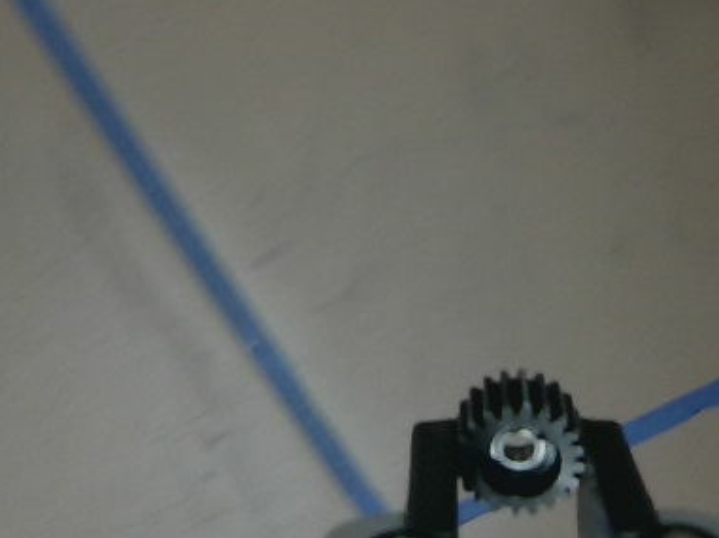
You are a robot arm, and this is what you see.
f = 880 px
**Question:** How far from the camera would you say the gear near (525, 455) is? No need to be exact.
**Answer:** 14 centimeters, roughly.

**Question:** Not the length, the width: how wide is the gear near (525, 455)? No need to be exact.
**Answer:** My estimate is 2 centimeters.

